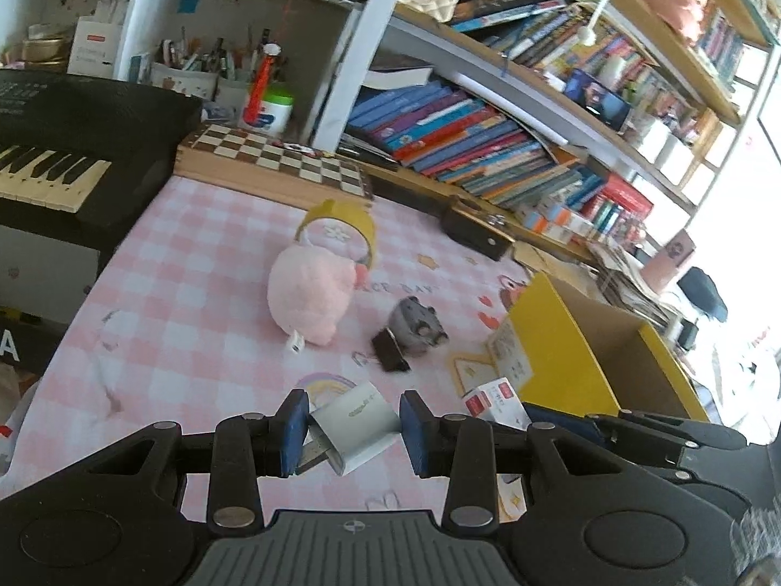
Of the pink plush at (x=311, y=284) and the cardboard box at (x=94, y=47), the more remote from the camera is the cardboard box.
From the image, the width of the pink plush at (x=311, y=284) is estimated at 0.073m.
